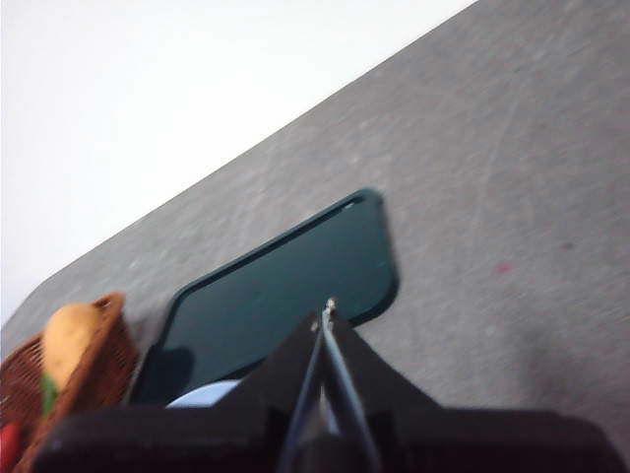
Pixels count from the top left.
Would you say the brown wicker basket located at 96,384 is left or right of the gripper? left
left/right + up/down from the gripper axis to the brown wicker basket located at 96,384 left: 0.196 m; down: 0.188 m
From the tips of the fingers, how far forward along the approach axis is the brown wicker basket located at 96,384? approx. 0.209 m
